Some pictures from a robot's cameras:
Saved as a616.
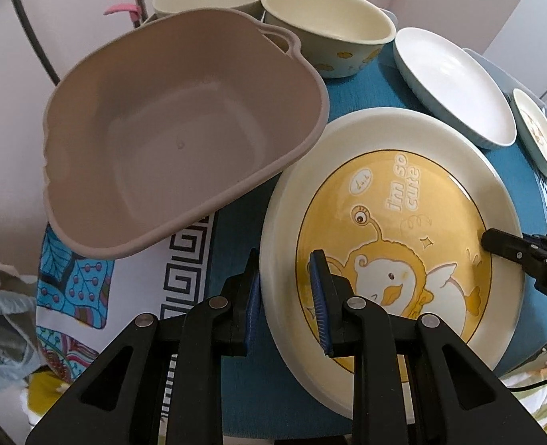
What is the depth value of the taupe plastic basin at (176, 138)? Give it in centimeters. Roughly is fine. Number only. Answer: 14
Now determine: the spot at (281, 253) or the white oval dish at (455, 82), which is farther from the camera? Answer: white oval dish at (455, 82)
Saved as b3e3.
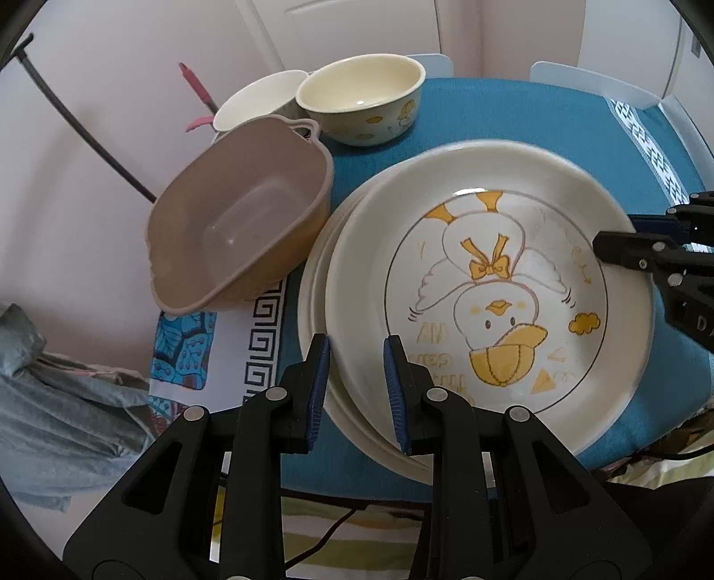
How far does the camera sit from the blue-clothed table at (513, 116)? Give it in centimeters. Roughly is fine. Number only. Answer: 20
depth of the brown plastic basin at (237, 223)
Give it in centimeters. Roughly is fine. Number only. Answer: 21
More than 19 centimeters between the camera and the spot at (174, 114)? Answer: Yes
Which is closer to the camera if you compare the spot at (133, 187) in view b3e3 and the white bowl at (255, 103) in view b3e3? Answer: white bowl at (255, 103) in view b3e3
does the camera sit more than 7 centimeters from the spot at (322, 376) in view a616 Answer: Yes
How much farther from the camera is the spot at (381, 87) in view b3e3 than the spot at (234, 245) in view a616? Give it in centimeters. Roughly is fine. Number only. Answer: 8
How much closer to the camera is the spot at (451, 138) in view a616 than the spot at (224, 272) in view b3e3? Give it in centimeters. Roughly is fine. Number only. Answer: 6
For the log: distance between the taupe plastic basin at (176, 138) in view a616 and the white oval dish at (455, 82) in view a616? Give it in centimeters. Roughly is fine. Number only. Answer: 30
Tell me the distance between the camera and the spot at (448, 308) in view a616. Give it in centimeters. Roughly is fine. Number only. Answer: 12
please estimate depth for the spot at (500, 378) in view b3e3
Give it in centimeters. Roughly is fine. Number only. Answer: 12
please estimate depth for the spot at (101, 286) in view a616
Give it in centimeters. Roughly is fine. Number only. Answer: 11
